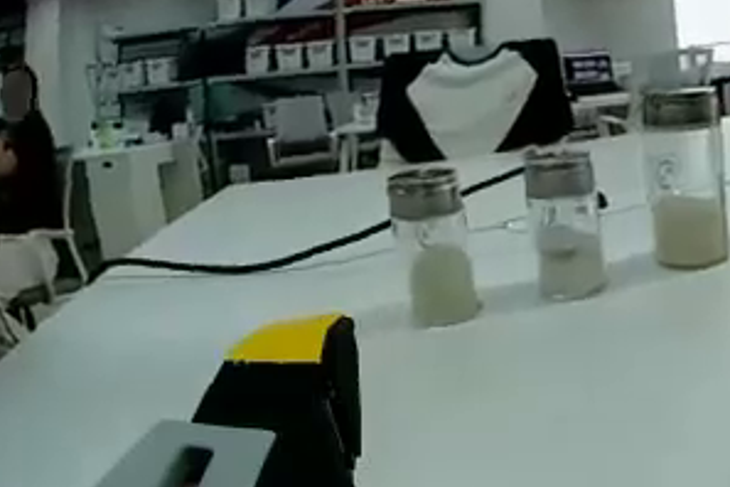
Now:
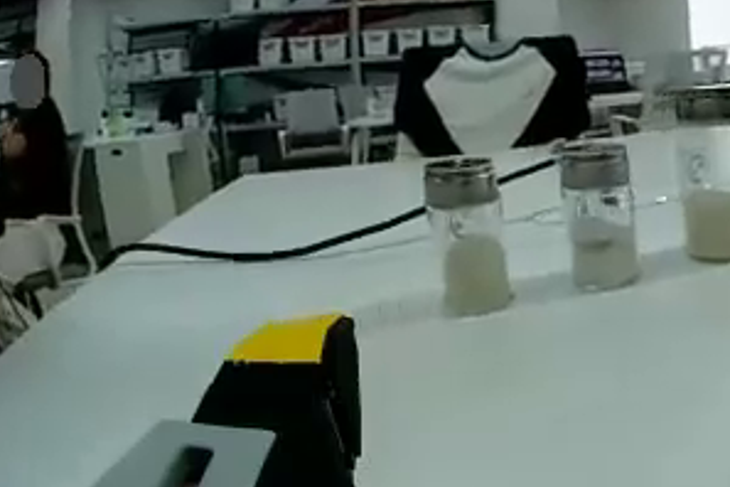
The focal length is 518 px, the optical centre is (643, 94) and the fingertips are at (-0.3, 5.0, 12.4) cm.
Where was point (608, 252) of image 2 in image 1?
[574, 261]
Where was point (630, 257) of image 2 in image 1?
[597, 265]
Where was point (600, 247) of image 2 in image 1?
[566, 256]
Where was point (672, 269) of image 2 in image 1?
[641, 276]
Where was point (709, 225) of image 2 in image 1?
[677, 231]
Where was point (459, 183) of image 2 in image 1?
[422, 195]
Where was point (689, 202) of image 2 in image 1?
[658, 209]
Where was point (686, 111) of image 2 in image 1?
[653, 117]
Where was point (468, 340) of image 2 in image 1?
[445, 348]
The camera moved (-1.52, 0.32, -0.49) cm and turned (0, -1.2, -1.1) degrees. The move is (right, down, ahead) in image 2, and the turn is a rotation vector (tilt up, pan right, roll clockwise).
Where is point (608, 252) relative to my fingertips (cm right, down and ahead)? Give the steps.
Same point in image 1: (574, 261)
Lens distortion: too large to triangulate
Depth by eye ~ 31.1 cm
Right of the camera ~ -2.2 cm
Down from the camera ~ 9.8 cm
Offset = (right, down, depth) - fingertips = (-2.2, 9.8, 31.1) - (-0.3, 5.0, 12.4) = (-1.9, 4.8, 18.7) cm
If I closed now, would that point be between the fingertips? no
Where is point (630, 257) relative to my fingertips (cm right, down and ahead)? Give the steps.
Same point in image 1: (597, 265)
Lens distortion: too large to triangulate
Depth by eye ~ 32.0 cm
Right of the camera ~ -0.8 cm
Down from the camera ~ 10.4 cm
Offset = (right, down, depth) - fingertips = (-0.8, 10.4, 32.0) - (-0.3, 5.0, 12.4) = (-0.5, 5.4, 19.6) cm
If I closed now, would that point be between the fingertips? no
